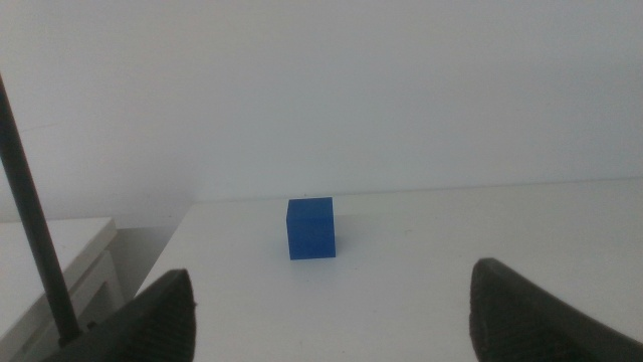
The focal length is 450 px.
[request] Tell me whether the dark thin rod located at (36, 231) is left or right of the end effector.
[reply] left
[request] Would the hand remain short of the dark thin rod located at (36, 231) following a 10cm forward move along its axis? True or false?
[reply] True.
